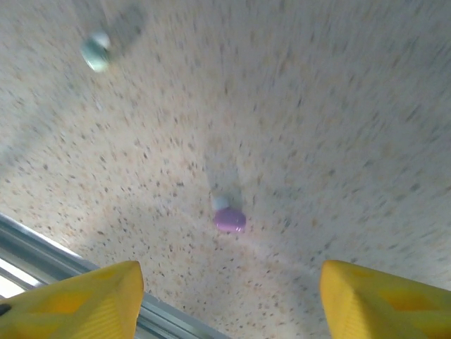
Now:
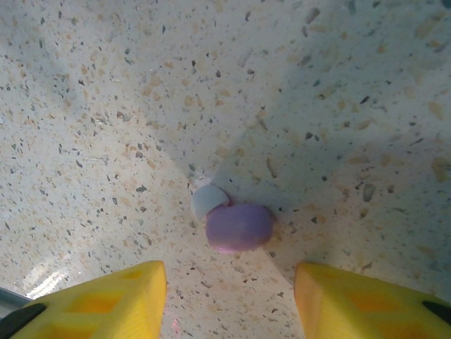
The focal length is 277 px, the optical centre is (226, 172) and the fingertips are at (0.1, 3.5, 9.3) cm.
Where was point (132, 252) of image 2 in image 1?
[151, 216]
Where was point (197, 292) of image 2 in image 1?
[183, 249]
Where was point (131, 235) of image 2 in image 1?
[157, 206]
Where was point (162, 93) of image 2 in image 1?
[219, 148]
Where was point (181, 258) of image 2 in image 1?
[184, 227]
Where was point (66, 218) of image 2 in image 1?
[111, 181]
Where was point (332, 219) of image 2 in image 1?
[269, 230]
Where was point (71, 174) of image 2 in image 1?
[135, 158]
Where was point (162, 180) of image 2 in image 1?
[196, 184]
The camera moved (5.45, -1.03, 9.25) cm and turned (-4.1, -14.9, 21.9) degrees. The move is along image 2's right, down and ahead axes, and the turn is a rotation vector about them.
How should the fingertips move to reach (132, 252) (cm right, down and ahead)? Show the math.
Match in image 1: (151, 216)
Lens distortion: small
Corrected for the turn = (151, 216) rotated by (4.1, 14.9, -21.9) degrees = (241, 206)
Disparity in x = 241 - 132 = 109 px
Pixels from centre = 241 - 226 = 15 px
Depth = (focal length * move right - pixels from centre * move ahead) / disparity = (277 * 5.45 - 15 * 9.25) / 109 = (1509.65 - 138.75) / 109 = 1370.9 / 109 = 12.6 cm
Right of the camera = (x - centre x) * depth / focal length = (132 - 226) * 12.6 / 277 = -4.3 cm
Down from the camera = (y - centre y) * depth / focal length = (252 - 172) * 12.6 / 277 = 3.6 cm
From the fingertips = (right, down, depth) - fingertips = (-4.3, 3.6, 12.6) - (0.1, 3.5, 9.3) = (-4.4, 0.1, 3.3) cm
Between the fingers? no
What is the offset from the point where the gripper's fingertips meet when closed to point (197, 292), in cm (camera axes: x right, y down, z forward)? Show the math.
Match in image 1: (183, 249)
Lens distortion: small
Corrected for the turn = (183, 249) rotated by (4.1, 14.9, -21.9) degrees = (282, 226)
Disparity in x = 282 - 197 = 85 px
Pixels from centre = 282 - 226 = 56 px
Depth = (focal length * move right - pixels from centre * move ahead) / disparity = (277 * 5.45 - 56 * 9.25) / 85 = (1509.65 - 518) / 85 = 991.65 / 85 = 11.7 cm
Right of the camera = (x - centre x) * depth / focal length = (197 - 226) * 11.7 / 277 = -1.2 cm
Down from the camera = (y - centre y) * depth / focal length = (292 - 172) * 11.7 / 277 = 5.1 cm
From the fingertips = (right, down, depth) - fingertips = (-1.2, 5.1, 11.7) - (0.1, 3.5, 9.3) = (-1.3, 1.6, 2.4) cm
Between the fingers? no
